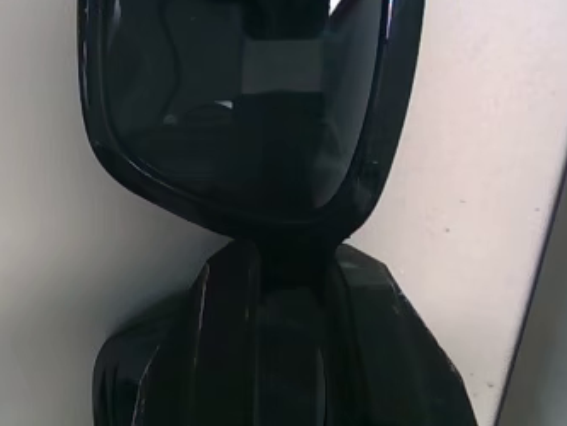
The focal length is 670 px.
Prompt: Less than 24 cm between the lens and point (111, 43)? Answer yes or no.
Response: yes

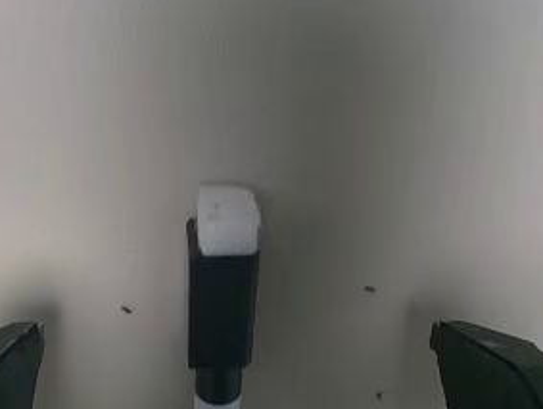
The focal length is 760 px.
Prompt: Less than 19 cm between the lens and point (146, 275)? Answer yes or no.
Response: yes

